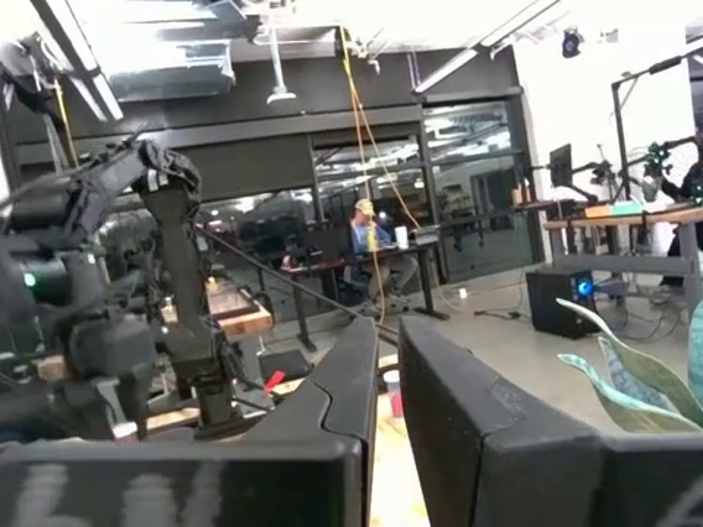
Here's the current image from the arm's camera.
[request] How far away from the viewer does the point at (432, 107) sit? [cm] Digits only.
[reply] 553.3
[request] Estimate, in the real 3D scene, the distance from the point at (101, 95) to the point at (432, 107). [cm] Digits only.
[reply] 348.1
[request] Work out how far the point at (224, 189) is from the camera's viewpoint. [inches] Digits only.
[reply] 194.2
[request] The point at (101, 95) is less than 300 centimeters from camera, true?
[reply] Nope
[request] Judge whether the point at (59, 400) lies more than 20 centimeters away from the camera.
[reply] Yep
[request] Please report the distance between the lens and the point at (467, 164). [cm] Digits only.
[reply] 561.5
